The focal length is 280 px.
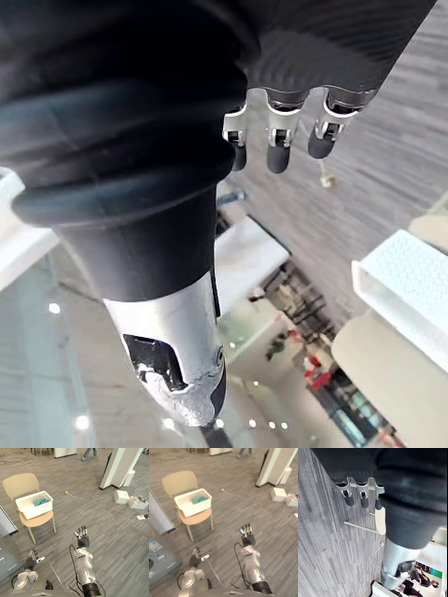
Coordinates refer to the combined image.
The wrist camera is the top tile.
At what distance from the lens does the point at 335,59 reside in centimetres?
7.9

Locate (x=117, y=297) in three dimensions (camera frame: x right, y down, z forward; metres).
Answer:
(-0.025, 0.017, 0.066)

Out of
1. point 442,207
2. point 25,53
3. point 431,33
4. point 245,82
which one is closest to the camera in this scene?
point 25,53

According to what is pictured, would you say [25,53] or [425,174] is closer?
[25,53]

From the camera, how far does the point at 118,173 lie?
0.167 ft

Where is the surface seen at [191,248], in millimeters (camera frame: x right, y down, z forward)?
(-7, 6, 65)

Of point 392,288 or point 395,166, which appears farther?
point 395,166

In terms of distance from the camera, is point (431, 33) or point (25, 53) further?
point (431, 33)

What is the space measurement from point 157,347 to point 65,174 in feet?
0.155

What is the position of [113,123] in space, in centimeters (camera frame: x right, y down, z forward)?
(-1.7, -1.6, 4.6)

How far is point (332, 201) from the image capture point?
5.918ft

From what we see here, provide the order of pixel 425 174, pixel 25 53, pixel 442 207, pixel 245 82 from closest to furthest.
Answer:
pixel 25 53 < pixel 245 82 < pixel 442 207 < pixel 425 174

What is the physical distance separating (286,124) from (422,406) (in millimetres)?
874

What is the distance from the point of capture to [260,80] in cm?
8.7

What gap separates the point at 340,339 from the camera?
84.6 centimetres

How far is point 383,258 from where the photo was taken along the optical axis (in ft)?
2.049

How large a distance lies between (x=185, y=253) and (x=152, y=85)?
0.111 ft

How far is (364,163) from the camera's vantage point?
1.284m

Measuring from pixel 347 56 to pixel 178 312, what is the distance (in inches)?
3.19

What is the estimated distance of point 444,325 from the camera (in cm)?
52.2

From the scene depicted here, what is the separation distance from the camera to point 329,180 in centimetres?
163.1

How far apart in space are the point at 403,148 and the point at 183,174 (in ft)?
4.010

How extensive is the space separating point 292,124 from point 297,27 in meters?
0.086
